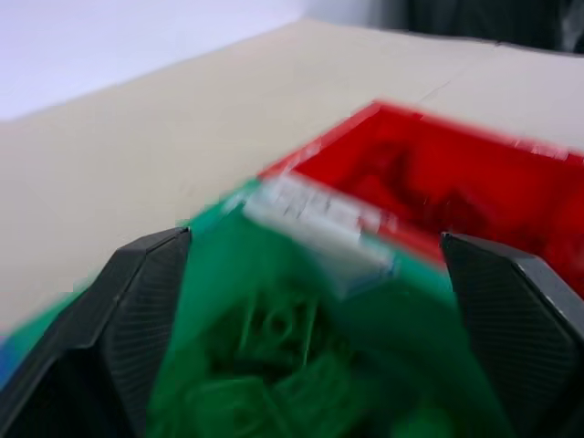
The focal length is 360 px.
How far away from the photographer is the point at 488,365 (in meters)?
0.076

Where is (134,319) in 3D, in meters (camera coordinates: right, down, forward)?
(-0.029, 0.018, 0.066)

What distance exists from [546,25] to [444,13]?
22.6 centimetres

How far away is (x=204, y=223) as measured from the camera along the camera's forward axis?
0.167m

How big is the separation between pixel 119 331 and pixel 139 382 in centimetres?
1.3

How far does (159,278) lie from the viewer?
77 millimetres

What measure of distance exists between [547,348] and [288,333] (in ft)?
0.430

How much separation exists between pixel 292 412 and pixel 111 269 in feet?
0.393

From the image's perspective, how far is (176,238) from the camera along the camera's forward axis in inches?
3.56

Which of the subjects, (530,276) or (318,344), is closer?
(530,276)

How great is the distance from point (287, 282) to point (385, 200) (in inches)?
3.97

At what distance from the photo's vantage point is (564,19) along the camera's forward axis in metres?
0.778

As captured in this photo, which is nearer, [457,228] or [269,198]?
[269,198]

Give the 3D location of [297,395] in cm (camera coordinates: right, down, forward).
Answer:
(0.3, 7.9, 16.0)

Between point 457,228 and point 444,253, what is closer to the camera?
point 444,253

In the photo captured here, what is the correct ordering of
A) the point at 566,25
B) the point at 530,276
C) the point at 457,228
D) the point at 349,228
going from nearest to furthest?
the point at 530,276 < the point at 349,228 < the point at 457,228 < the point at 566,25

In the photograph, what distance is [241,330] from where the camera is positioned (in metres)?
0.181

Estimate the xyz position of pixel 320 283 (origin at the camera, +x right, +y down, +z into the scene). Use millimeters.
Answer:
(15, 32, 182)

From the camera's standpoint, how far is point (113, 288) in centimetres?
6.4

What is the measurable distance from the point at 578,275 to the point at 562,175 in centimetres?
5.6

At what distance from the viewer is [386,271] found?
5.79 inches

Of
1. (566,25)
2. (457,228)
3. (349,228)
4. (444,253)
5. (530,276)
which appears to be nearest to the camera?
(530,276)

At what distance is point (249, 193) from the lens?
0.184 metres
